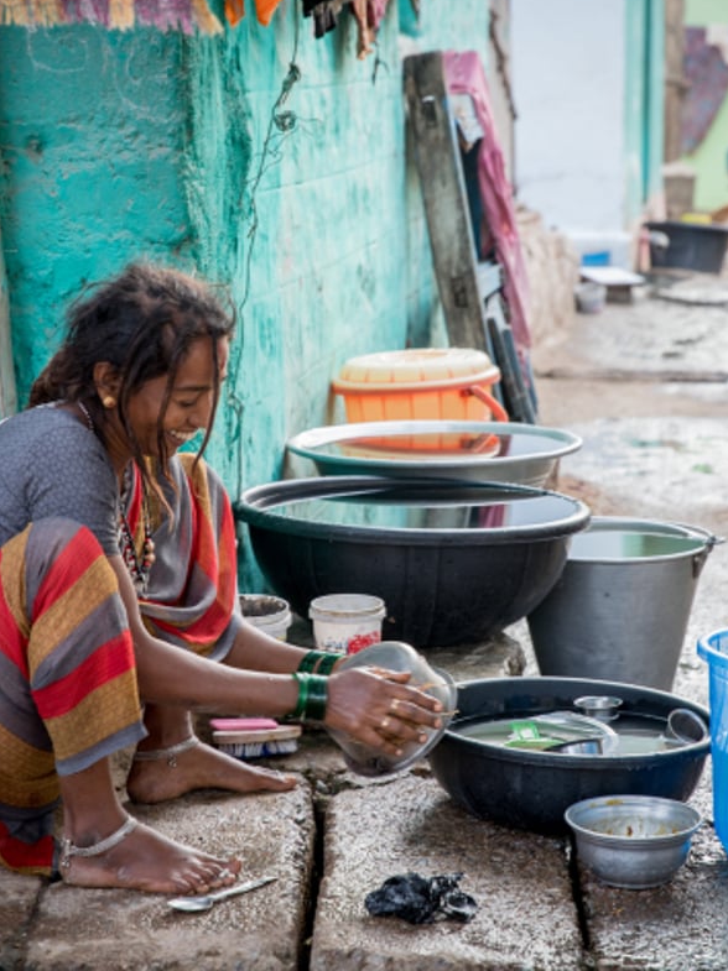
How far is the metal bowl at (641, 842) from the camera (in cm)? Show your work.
Opposite edges: (565, 822), (702, 822)
Physical span across the view: about 26.6 cm
Span in pixels = 702 - 565 = 137 px
Focal length: about 1550 px
Distance from the camera = focal length * physical span / span in pixels = 1550 * 26.6 / 137 = 300.9 cm
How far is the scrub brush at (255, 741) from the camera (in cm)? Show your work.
Opposite edges: (210, 735), (300, 735)
Physical span across the view: about 20.8 cm
Span in pixels = 300 - 210 = 90 px
Distance from the camera = focal length * physical span / span in pixels = 1550 * 20.8 / 90 = 358.2 cm
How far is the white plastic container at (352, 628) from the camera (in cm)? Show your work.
Opposite edges: (308, 613), (386, 613)
Physical span across the view: about 18.7 cm
Span in pixels = 386 - 308 = 78 px
Distance from the camera = focal length * physical span / span in pixels = 1550 * 18.7 / 78 = 371.6 cm
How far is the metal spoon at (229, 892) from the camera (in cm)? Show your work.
Opposite edges: (168, 907), (277, 879)
Physical span across the view: about 20.9 cm
Span in pixels = sqrt((277 - 168)^2 + (907 - 879)^2) = 113 px
Distance from the camera = focal length * physical span / span in pixels = 1550 * 20.9 / 113 = 286.7 cm
